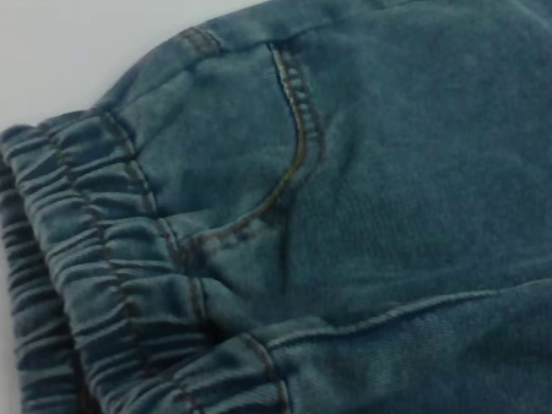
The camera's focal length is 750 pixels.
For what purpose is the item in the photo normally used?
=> It is normally worn as clothing on the lower body.
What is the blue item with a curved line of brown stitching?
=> It is a denim garment with an elasticated waistband, such as a pair of jeans or shorts.
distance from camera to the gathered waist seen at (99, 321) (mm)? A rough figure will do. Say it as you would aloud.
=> Two hundred forty-one millimetres.
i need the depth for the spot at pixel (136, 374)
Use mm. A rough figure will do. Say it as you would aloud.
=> Two hundred thirty-seven millimetres.
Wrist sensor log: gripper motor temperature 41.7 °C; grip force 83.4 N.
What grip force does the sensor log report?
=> The reported grip force is 83.4 N.
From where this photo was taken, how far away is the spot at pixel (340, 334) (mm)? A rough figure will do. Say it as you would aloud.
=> Two hundred fifty-three millimetres.
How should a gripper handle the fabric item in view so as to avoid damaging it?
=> It should pinch a fold of the fabric firmly but gently and lift slowly, without dragging the seams.
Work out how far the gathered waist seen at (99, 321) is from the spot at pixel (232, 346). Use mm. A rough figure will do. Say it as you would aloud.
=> Forty-four millimetres.
